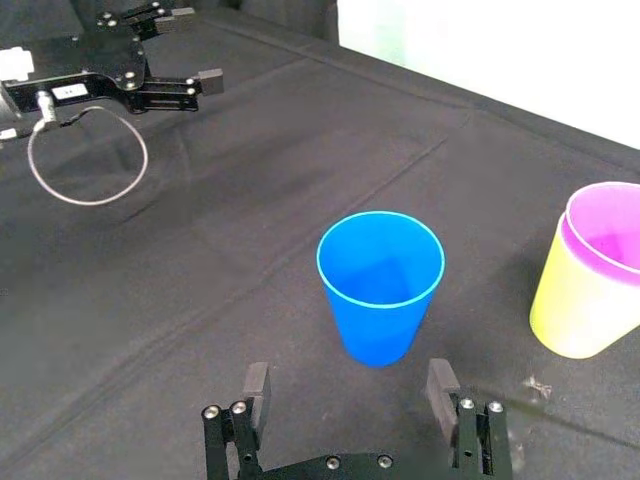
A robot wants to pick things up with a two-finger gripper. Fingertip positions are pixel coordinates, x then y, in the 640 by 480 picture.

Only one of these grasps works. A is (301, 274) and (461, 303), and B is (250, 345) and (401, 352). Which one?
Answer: A

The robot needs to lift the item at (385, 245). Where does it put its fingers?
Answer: [[303, 283], [456, 293]]

